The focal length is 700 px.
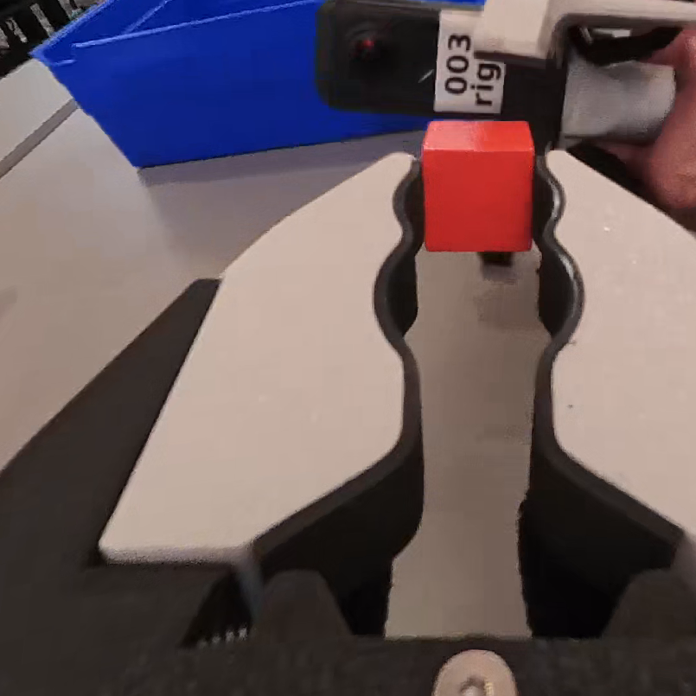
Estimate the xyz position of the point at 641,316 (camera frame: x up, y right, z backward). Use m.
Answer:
(0.004, 0.037, -0.083)

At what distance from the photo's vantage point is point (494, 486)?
0.838 ft

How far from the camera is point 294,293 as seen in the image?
0.312ft

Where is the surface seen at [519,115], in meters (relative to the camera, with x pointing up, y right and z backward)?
(0.078, 0.057, -0.213)

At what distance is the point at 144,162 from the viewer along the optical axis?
53.7 cm

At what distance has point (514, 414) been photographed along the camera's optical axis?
0.891 feet

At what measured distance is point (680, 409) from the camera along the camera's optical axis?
72 mm

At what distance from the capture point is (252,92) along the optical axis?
45.2 cm

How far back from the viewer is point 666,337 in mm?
80

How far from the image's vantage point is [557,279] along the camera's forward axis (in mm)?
92

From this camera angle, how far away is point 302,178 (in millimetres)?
452

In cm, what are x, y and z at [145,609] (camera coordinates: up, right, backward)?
(-2.0, -1.5, -6.8)
